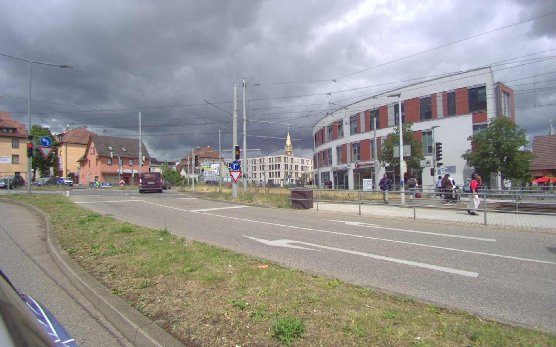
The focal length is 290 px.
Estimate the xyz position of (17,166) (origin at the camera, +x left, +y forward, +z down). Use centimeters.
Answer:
(4323, 4880, -91)

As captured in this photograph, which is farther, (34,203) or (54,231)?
(34,203)

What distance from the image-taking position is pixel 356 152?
42249 mm

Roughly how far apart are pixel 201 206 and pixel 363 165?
3137 cm

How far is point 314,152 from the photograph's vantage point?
190 ft

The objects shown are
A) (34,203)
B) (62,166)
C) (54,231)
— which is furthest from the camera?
(62,166)

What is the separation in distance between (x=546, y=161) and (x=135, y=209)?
59693mm

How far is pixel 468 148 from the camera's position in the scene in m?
31.1

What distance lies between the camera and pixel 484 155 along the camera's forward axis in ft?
88.2

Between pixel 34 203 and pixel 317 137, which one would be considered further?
pixel 317 137

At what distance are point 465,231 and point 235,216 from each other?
7.20 m

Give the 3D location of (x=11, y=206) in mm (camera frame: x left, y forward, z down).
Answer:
(11792, 13007, 1486)

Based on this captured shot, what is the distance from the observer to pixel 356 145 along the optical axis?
139 ft

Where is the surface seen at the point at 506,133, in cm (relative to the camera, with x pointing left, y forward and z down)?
(-2104, 2609, -340)

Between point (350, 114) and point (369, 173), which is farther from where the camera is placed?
point (350, 114)

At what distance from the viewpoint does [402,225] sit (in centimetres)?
849

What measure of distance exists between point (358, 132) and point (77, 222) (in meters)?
38.8

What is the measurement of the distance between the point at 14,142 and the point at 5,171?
4.99m

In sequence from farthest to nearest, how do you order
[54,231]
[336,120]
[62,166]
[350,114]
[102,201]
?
[62,166], [336,120], [350,114], [102,201], [54,231]

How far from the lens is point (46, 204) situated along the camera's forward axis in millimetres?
12382

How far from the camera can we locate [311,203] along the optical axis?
13.1 metres

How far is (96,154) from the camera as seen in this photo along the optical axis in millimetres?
59942

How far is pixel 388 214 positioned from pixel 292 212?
12.0 ft
